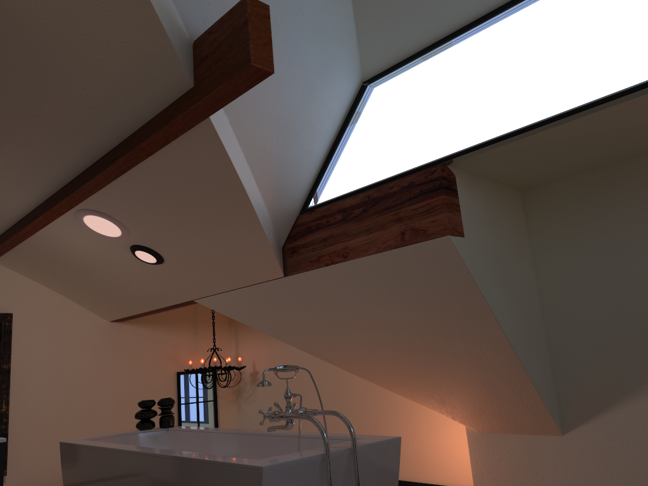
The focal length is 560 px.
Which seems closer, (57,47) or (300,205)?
(57,47)

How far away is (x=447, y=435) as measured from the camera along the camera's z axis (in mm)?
4102

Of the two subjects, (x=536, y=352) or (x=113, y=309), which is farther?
(x=113, y=309)

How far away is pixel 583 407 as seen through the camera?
2888 millimetres

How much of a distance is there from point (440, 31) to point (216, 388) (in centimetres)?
434

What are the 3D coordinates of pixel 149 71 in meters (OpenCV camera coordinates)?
(-0.70, -0.77, 2.23)

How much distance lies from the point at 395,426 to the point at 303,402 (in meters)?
1.09

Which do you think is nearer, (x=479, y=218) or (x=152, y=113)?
(x=152, y=113)

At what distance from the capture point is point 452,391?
3.22 meters

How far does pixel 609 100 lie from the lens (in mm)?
2143

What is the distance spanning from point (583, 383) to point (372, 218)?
1.38 m

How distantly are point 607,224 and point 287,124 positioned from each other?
1722mm

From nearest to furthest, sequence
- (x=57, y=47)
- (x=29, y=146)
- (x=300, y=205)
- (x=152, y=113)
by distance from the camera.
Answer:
(x=57, y=47)
(x=152, y=113)
(x=29, y=146)
(x=300, y=205)

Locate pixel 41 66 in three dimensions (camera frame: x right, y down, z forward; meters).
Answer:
(-1.18, -0.83, 2.35)

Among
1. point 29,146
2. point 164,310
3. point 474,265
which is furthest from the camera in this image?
point 164,310

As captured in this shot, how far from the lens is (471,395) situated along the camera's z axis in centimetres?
316

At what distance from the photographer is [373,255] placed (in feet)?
9.64

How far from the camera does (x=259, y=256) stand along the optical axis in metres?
3.33

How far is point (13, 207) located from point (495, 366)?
123 inches

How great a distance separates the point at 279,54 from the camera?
2643 millimetres

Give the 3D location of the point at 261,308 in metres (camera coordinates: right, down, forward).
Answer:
(-0.42, 0.29, 3.78)

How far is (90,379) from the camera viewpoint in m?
5.07

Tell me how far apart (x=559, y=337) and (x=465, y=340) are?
52 centimetres
